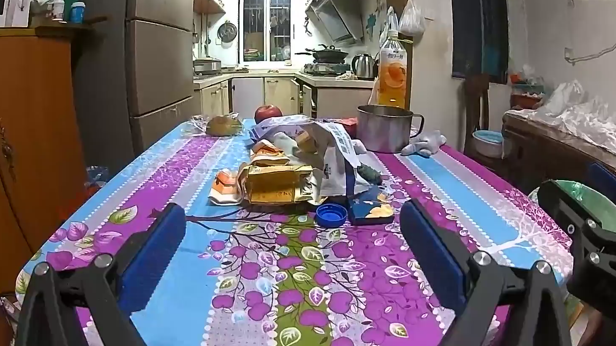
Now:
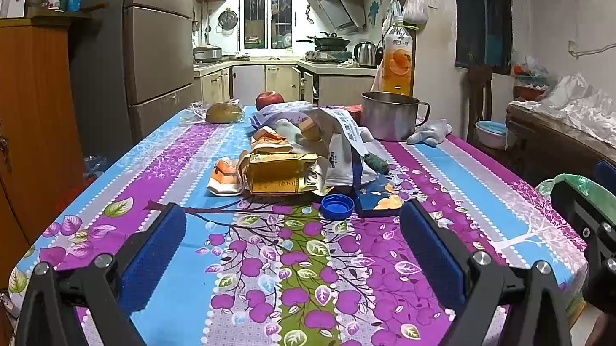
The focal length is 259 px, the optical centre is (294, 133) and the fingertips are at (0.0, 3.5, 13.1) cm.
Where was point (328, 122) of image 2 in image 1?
[323, 136]
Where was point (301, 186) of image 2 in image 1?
[297, 196]
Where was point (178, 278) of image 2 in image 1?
[180, 280]
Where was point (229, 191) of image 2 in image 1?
[229, 201]
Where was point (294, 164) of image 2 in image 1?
[291, 176]
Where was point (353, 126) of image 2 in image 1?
[346, 139]
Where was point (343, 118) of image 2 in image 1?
[337, 132]
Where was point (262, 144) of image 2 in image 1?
[261, 156]
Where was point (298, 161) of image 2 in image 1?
[294, 173]
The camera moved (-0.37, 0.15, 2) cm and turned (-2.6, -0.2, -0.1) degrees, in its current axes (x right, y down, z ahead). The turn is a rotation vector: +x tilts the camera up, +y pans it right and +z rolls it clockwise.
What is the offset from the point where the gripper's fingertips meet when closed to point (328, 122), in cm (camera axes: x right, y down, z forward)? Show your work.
In image 1: (323, 136)
Lens distortion: small
Corrected for the turn = (323, 136) rotated by (2.6, 0.2, 0.1) degrees = (324, 124)
Disparity in x = 324 - 328 = -4 px, too small to triangulate
Depth by eye ≈ 34.8 cm
Right of the camera = (x - centre x) · depth / focal length = (328 - 294) · 34.8 / 259 = 4.6 cm
Down from the camera = (y - centre y) · depth / focal length = (122 - 133) · 34.8 / 259 = -1.5 cm
From the fingertips = (right, down, depth) - fingertips = (4.6, -1.5, 34.8) - (0.0, 3.5, 13.1) = (4.6, -5.0, 21.7) cm
If I closed now, would that point be between the fingertips? no
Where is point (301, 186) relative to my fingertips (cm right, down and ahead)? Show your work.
In image 1: (297, 196)
Lens distortion: small
Corrected for the turn = (297, 196) rotated by (2.6, 0.2, 0.1) degrees = (298, 184)
Disparity in x = 298 - 301 = -3 px, too small to triangulate
Depth by eye ≈ 30.9 cm
Right of the camera = (x - centre x) · depth / focal length = (301 - 294) · 30.9 / 259 = 0.8 cm
Down from the camera = (y - centre y) · depth / focal length = (186 - 133) · 30.9 / 259 = 6.3 cm
From the fingertips = (right, down, depth) - fingertips = (0.8, 6.3, 30.9) - (0.0, 3.5, 13.1) = (0.8, 2.8, 17.8) cm
If I closed now, would that point be between the fingertips? no
